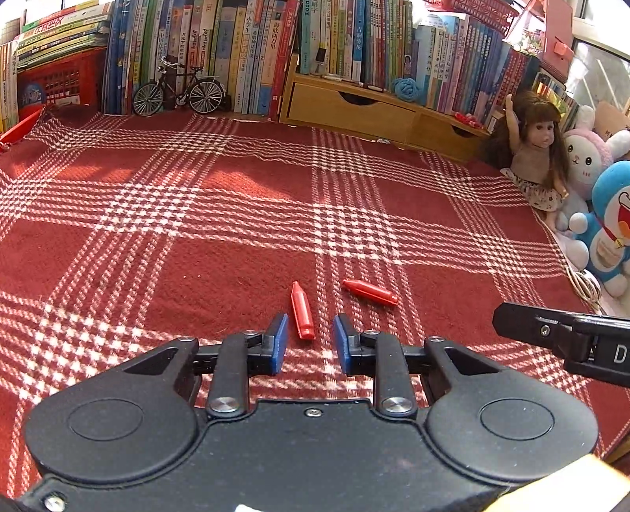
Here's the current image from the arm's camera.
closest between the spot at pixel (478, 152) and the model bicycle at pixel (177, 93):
model bicycle at pixel (177, 93)
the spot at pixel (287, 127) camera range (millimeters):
455
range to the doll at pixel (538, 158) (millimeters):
437
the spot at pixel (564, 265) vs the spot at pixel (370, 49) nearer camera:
spot at pixel (564, 265)
